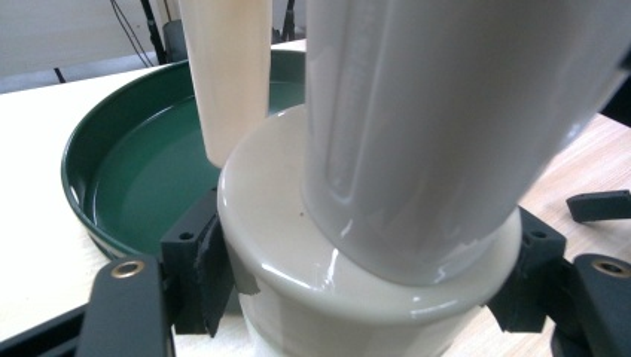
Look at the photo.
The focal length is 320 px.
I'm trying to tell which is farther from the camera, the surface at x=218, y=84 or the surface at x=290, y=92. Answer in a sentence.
As for the surface at x=218, y=84 and the surface at x=290, y=92, the farther away is the surface at x=290, y=92.

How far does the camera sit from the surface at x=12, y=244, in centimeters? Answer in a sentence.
The estimated depth of the surface at x=12, y=244 from the camera is 24.0 cm.

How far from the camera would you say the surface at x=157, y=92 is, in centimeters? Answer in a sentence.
From the lens, the surface at x=157, y=92 is about 35.3 cm away.

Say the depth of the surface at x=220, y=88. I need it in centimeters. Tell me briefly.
The surface at x=220, y=88 sits 8.2 cm from the camera.

